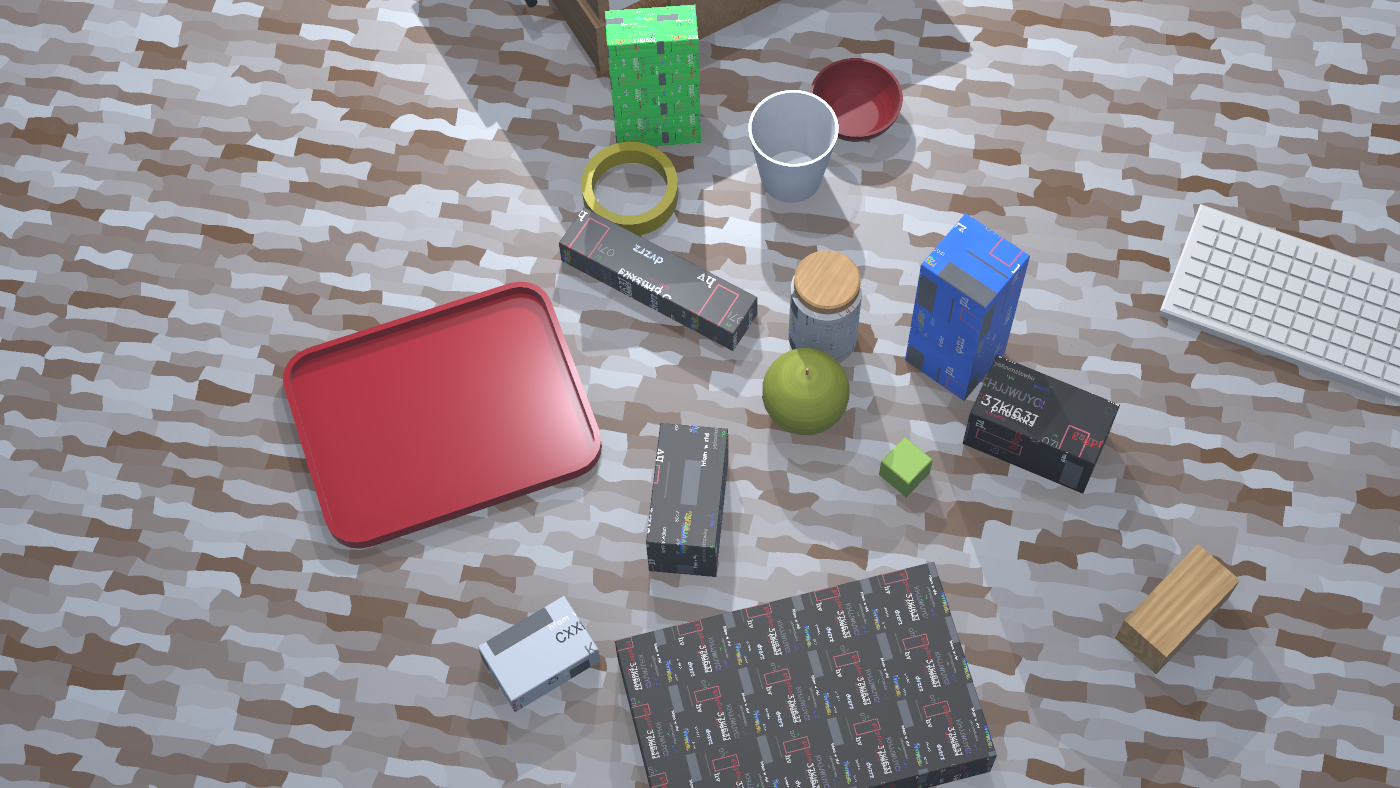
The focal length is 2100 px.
Q: Depth of the jar located at <825, 304> from the viewer? I need it in cm. Roughly is fine.
A: approximately 193cm
Q: Work out how far the box located at <1040, 423> is from the camera's viewpoint. I need it in cm. Roughly is fine.
A: approximately 193cm
Q: Could you work out the distance between the jar located at <825, 304> and the spot at pixel <1333, 280>? I need it in cm. Roughly is fine.
A: approximately 52cm
Q: depth from camera for the spot at pixel <858, 750>
I need it in cm. Roughly is fine.
A: approximately 182cm
Q: how far between the box located at <1040, 423> and the spot at pixel <420, 505>
I need it in cm. Roughly is fine.
A: approximately 58cm
Q: At what distance from the camera does the spot at pixel <509, 487> appear? I need it in cm. Roughly is fine.
A: approximately 197cm
